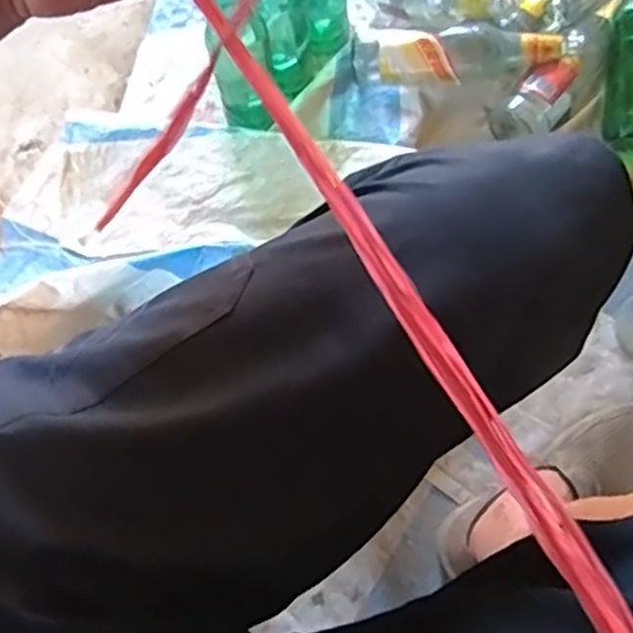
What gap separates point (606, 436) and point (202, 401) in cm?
57.5

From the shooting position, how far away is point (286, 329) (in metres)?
0.296

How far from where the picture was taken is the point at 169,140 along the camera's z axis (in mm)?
296

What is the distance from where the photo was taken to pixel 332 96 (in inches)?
37.22

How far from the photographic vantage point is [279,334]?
29.6cm

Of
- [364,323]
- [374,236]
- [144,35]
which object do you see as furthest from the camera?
[144,35]

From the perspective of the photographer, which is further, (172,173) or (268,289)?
(172,173)

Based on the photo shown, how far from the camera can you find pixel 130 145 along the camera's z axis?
0.880m

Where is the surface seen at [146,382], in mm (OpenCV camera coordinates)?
(-71, 27, 308)

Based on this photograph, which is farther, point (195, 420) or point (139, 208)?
point (139, 208)

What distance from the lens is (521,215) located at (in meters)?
0.295

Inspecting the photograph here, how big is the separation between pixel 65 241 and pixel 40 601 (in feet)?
2.111

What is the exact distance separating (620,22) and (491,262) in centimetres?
77.6

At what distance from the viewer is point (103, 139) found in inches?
34.76

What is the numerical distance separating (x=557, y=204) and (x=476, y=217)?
35 millimetres

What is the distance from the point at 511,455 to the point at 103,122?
2.703ft

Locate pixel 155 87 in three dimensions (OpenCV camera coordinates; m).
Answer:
(-0.210, -0.299, 0.944)

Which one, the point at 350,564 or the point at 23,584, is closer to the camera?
the point at 23,584

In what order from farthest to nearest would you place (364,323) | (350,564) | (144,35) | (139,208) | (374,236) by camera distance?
1. (144,35)
2. (139,208)
3. (350,564)
4. (364,323)
5. (374,236)

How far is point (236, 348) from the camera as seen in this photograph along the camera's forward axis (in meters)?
0.300

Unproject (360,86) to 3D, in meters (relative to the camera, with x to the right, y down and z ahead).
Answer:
(0.057, -0.297, 0.935)

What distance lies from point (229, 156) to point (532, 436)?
0.476 meters

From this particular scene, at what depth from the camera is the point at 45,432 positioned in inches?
12.00
